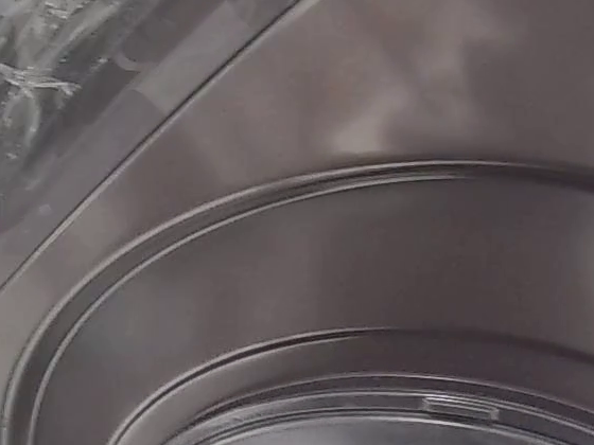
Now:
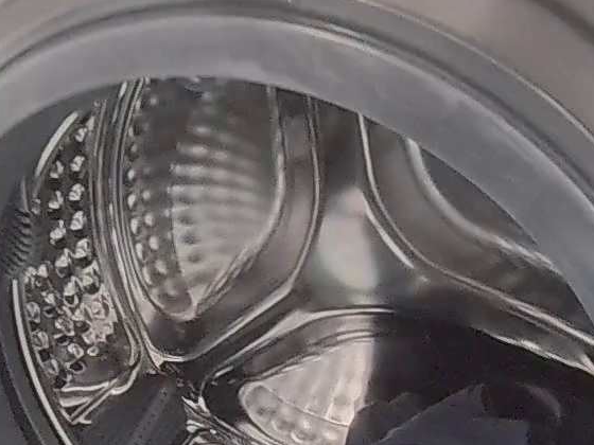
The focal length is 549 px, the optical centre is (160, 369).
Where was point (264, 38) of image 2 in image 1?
[466, 440]
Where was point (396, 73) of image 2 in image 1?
out of view
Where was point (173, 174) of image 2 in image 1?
hidden
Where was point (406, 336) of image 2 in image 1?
out of view
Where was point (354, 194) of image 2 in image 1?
hidden
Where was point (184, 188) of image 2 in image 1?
hidden
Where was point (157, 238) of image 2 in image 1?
hidden
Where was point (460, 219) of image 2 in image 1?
hidden
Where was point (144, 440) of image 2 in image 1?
out of view
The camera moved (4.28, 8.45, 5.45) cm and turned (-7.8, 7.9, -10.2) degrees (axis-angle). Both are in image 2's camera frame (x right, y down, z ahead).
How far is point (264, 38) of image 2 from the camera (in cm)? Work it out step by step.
Match in image 1: (466, 440)
Lens distortion: too large to triangulate
Estimated depth ≈ 10.6 cm
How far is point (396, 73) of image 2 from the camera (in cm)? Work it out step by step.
Match in image 1: out of view, so can't triangulate
Estimated depth ≈ 9.6 cm
